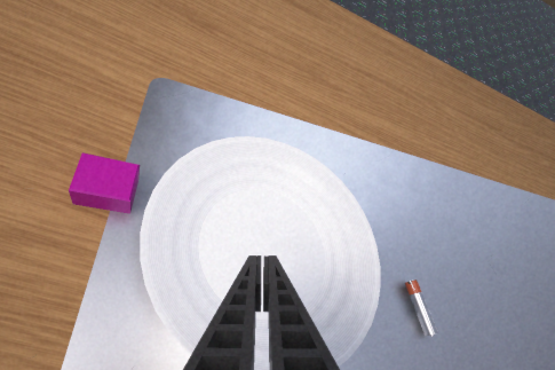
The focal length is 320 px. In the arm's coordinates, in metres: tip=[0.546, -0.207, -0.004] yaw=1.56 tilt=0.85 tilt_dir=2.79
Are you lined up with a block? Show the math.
Block: pixel (104, 183)
Where the gripper would land, going straight down: (227, 293)
Gap right in the picture ≈ -0.089 m
Gap up in the picture ≈ 0.057 m
Picture right, in the arm's axes = (cos(yaw), sin(yaw)) = (cos(1.56), sin(1.56)) = (0.011, 1.000)
Picture up, in the arm's axes = (-sin(yaw), cos(yaw)) = (-1.000, 0.011)
Move = gap right × picture right + gap up × picture up = -0.089 × (0.011, 1.000) + 0.057 × (-1.000, 0.011) = (-0.058, -0.088) m
Goal = tip + move = (0.546, -0.207) + (-0.058, -0.088) = (0.488, -0.295) m
Distance to move = √((-0.058)² + (-0.088)²) = 0.105 m
Lined up (within 0.02 m)? 0.105 ≥ 0.02, so no
